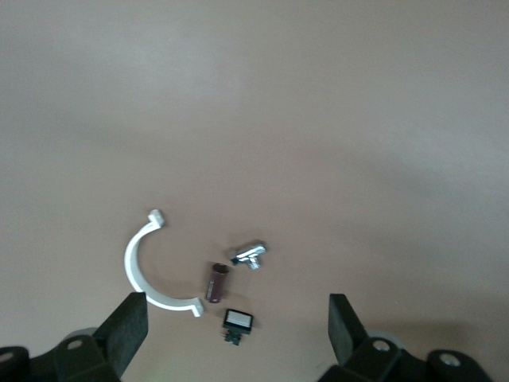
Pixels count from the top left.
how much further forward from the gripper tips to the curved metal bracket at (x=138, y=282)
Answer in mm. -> Approximately 359 mm
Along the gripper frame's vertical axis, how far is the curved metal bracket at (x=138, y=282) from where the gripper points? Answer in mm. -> Down 122 mm
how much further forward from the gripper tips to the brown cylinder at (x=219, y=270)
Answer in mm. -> Approximately 341 mm
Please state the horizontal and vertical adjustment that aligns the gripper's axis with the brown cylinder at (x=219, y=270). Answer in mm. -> Left 52 mm, down 94 mm
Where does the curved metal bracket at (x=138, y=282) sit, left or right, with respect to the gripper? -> Left
